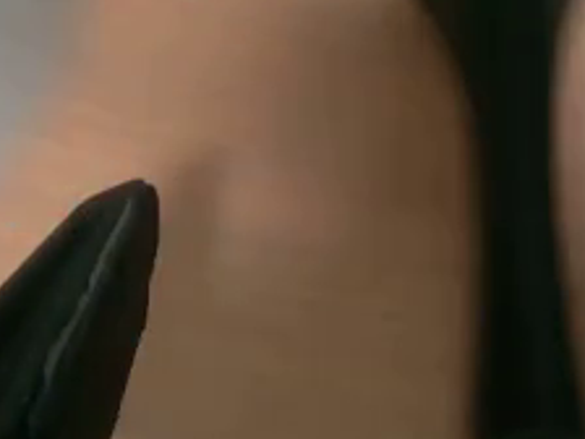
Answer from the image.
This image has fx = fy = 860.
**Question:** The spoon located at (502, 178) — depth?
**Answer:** about 6.7 inches

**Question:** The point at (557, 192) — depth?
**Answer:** about 6.8 inches

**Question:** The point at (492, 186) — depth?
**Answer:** about 6.7 inches

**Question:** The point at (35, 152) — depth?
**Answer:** about 7.5 inches

